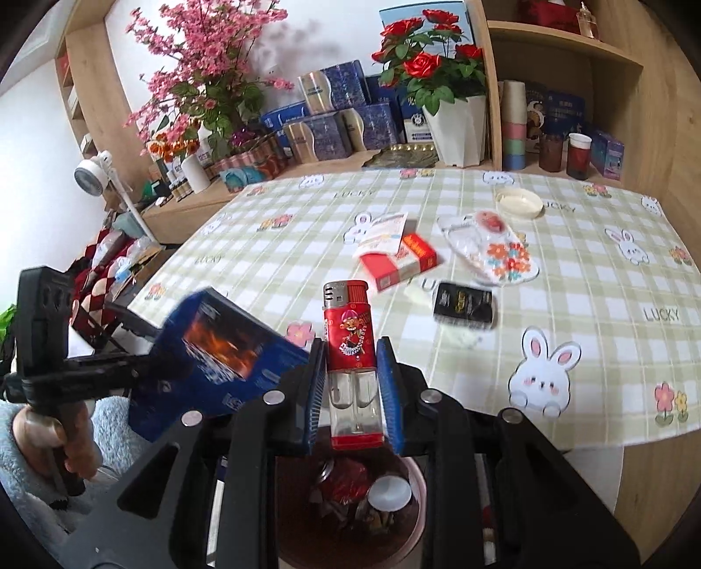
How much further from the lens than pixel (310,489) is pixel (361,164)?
approx. 37.0 centimeters
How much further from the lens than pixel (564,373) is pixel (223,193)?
approx. 80.8 centimeters
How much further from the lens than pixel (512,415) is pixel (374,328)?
approx. 23.7 centimeters
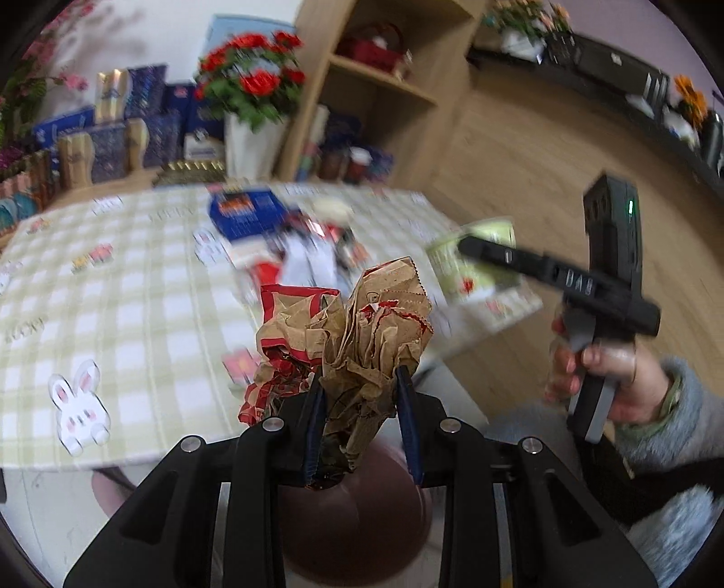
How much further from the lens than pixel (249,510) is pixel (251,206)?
approx. 41.3 centimeters
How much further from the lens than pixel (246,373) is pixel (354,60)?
approx. 40.2 centimeters
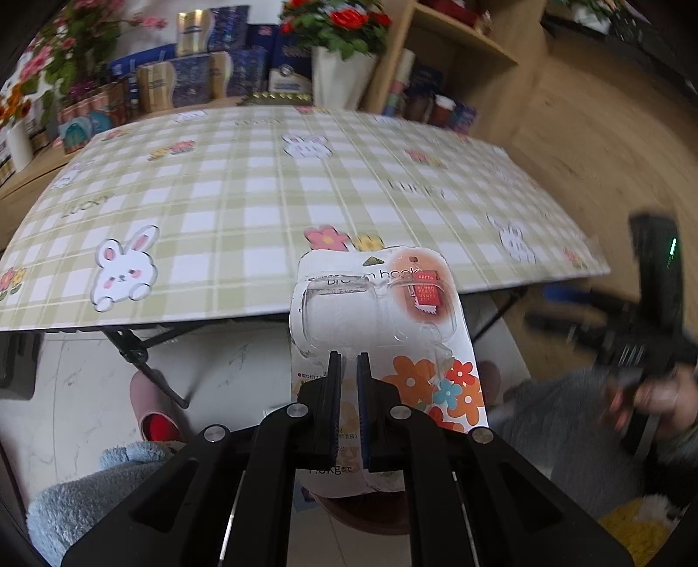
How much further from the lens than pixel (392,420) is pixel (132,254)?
approx. 12.0 centimeters
